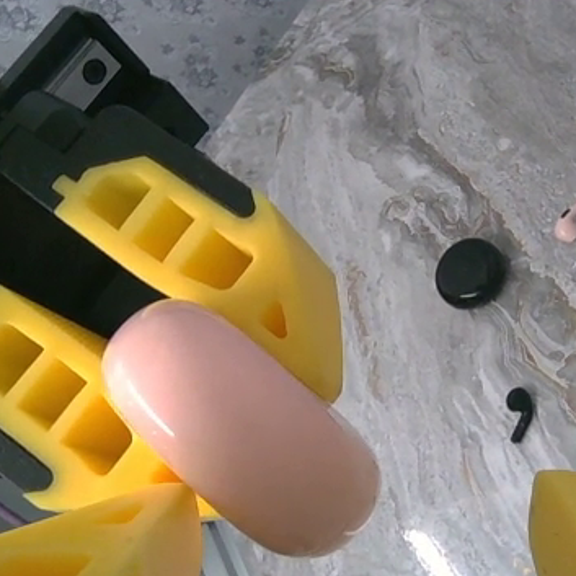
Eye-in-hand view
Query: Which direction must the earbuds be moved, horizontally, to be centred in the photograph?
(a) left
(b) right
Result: a
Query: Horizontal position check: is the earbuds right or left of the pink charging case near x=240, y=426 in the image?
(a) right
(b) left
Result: a
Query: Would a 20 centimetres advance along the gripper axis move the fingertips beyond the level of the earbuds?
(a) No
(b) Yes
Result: a
